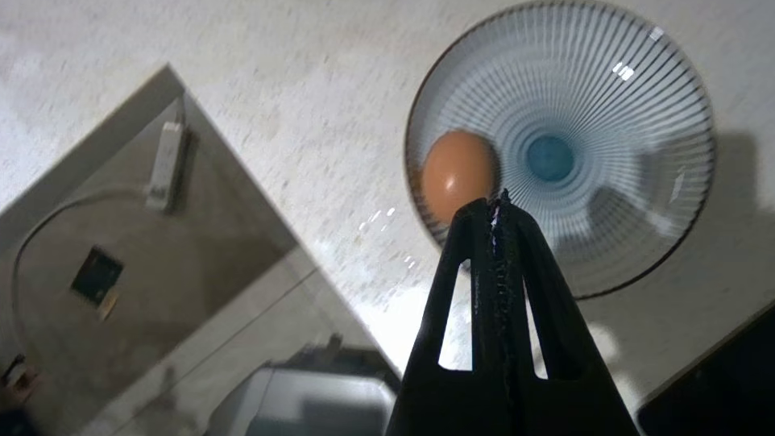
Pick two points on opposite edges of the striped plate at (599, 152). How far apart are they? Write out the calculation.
True size: about 18.3 cm
Edge pixels: (422, 83), (707, 195)
Size in the image = sqrt((707 - 422)^2 + (195 - 83)^2) = 306 px
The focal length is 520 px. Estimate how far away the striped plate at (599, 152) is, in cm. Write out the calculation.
Depth = focal length * true size / size in the image = 520 * 18.3 / 306 = 31.1 cm
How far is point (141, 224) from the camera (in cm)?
125.4
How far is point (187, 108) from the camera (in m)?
0.404
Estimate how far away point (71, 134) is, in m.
0.392
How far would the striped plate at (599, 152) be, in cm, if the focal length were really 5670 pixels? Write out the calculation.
Depth = focal length * true size / size in the image = 5670 * 18.3 / 306 = 339.1 cm
